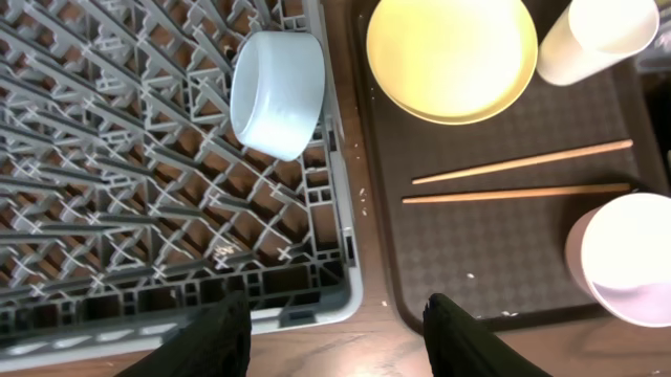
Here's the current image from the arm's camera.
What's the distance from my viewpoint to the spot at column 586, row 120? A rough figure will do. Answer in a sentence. The z-distance from the camera to the spot at column 586, row 120 is 37 cm.
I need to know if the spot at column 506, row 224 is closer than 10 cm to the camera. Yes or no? no
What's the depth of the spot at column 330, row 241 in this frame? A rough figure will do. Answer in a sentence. The spot at column 330, row 241 has a depth from the camera of 36 cm.
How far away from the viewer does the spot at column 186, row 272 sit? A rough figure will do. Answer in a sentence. The spot at column 186, row 272 is at a depth of 36 cm.
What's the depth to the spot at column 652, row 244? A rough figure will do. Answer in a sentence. The spot at column 652, row 244 is at a depth of 34 cm.
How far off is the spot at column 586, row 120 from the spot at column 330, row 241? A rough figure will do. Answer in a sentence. The 3D distance between the spot at column 330, row 241 and the spot at column 586, row 120 comes to 31 cm.
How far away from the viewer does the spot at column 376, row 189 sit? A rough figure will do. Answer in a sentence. The distance between the lens and the spot at column 376, row 189 is 37 cm.
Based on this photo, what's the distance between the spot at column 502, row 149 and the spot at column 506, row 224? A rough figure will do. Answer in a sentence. The real-world distance between the spot at column 502, row 149 and the spot at column 506, row 224 is approximately 8 cm.
